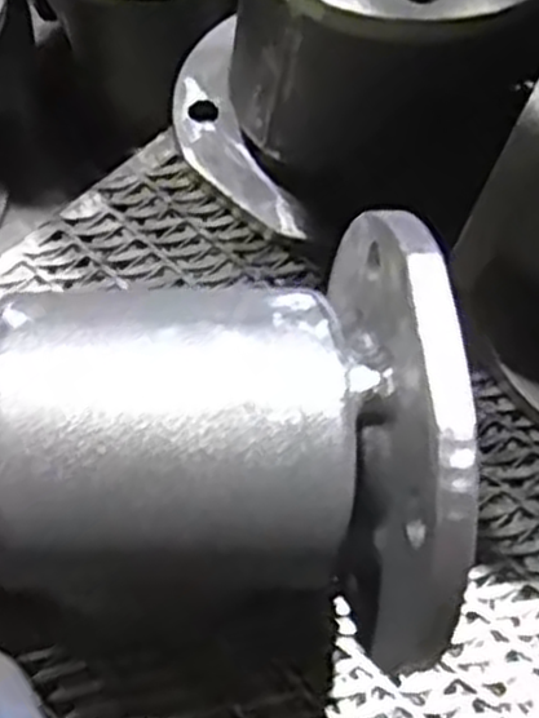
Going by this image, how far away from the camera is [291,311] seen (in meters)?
0.37

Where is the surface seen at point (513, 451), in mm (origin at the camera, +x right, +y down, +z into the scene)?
(125, 48, 533)

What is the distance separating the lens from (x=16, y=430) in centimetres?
33.1

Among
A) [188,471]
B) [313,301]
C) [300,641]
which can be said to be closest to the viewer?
[188,471]

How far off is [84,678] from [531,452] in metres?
0.26

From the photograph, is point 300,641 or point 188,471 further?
point 300,641

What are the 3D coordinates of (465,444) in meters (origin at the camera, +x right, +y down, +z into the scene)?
(0.060, 0.027, 0.318)

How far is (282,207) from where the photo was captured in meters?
0.56

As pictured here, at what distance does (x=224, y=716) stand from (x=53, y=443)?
0.19 metres

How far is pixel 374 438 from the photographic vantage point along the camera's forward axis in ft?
1.20

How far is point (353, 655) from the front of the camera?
18.73 inches

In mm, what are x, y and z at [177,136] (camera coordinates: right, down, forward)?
(-56, -136, 583)

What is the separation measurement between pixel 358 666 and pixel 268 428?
0.592 ft

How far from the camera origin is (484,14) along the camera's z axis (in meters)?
0.40

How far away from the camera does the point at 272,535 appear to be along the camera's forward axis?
350 mm

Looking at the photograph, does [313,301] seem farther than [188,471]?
Yes

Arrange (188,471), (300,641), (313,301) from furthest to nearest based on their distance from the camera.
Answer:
(300,641)
(313,301)
(188,471)

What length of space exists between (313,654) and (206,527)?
15.5cm

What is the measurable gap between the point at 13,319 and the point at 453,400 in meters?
0.16

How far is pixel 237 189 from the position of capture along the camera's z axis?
0.57 meters

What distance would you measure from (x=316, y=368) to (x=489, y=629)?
0.552ft

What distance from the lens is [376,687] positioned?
46.8cm
